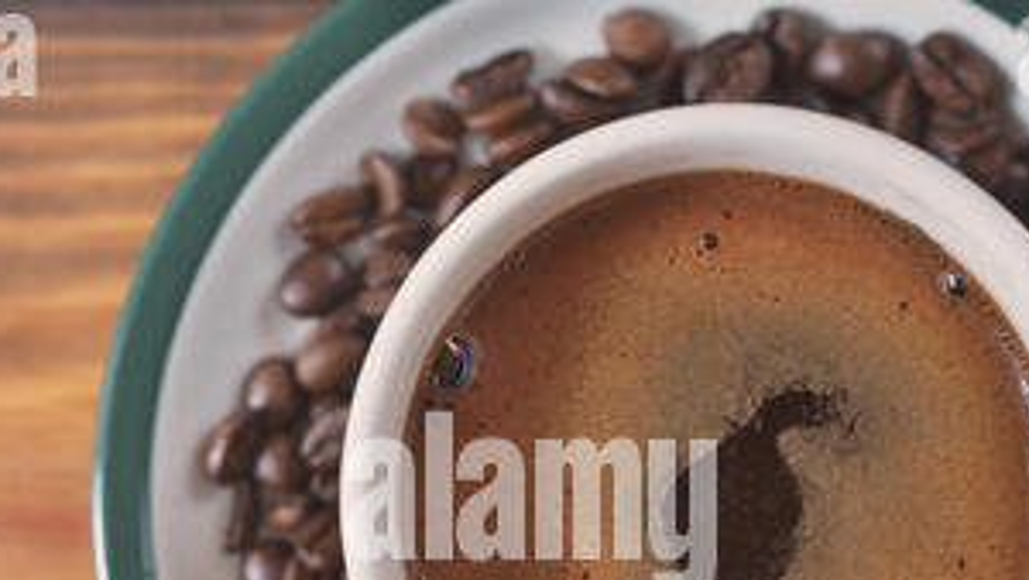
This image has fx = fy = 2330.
How far does the roasted coffee bean at (728, 70) sit from the spot at pixel (828, 176)? Answer: I get 1.0 in.
Can you tell how far the coffee crema foam is from the camera? Answer: Approximately 10.8 in.
The spot at pixel (1023, 279) is how far from the coffee crema foam at (866, 489)? Answer: roughly 1.2 in
